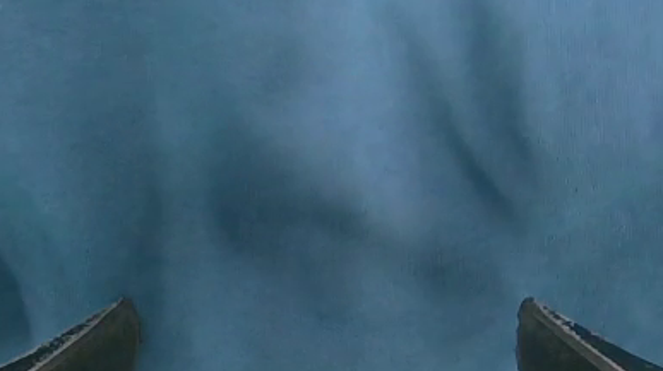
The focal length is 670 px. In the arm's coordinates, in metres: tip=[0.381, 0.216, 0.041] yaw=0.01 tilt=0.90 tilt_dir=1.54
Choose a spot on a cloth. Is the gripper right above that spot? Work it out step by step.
Cloth: pixel (324, 88)
Where the gripper would land: (325, 320)
Error right in the image ~ 0.000 m
Error up in the image ~ 0.050 m
Image right, in the arm's axes = (cos(yaw), sin(yaw)) = (cos(0.01), sin(0.01)) = (1.000, 0.010)
Image up, in the arm's axes = (-sin(yaw), cos(yaw)) = (-0.010, 1.000)
Move = error right * image right + error up * image up = 0.000 * (1.000, 0.010) + 0.050 * (-0.010, 1.000) = (-0.001, 0.050) m
Goal = tip + move = (0.381, 0.216) + (-0.001, 0.050) = (0.380, 0.266) m
Length of the move = sqrt((-0.001)**2 + 0.050**2) = 0.050 m
Lined up (within 0.02 m)? 0.050 >= 0.02, so no
